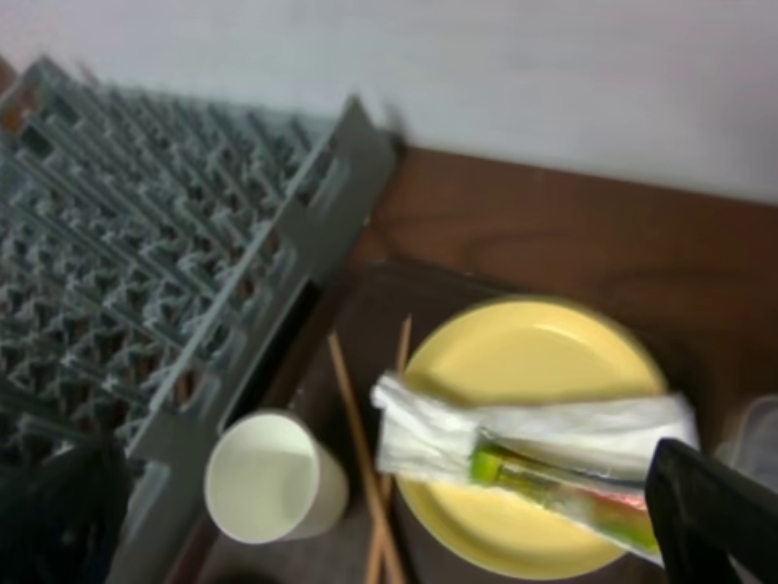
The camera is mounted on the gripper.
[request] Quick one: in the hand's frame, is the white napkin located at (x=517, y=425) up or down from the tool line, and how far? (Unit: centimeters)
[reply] You'd move 15.3 centimetres down.
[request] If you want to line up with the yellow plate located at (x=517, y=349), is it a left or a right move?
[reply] Pretty sure it's right.
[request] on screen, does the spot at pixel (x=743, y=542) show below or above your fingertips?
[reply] In the picture, the spot at pixel (x=743, y=542) is below the fingertips.
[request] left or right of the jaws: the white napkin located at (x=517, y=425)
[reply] Right for the white napkin located at (x=517, y=425).
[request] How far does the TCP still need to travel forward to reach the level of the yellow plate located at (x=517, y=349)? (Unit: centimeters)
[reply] That'd be 26.9 centimetres.
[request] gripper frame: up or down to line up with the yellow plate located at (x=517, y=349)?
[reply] Move the gripper down.
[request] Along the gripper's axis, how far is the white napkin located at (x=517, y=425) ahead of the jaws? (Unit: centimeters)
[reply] Roughly 20.6 centimetres.
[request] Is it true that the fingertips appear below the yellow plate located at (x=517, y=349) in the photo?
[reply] Yes.
